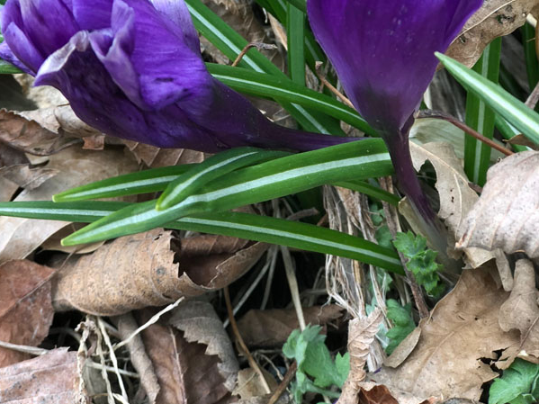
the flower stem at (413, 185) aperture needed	4 mm.
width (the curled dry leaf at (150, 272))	18 mm.
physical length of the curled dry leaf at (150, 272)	50 mm.
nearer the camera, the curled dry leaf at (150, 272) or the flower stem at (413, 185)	The flower stem.
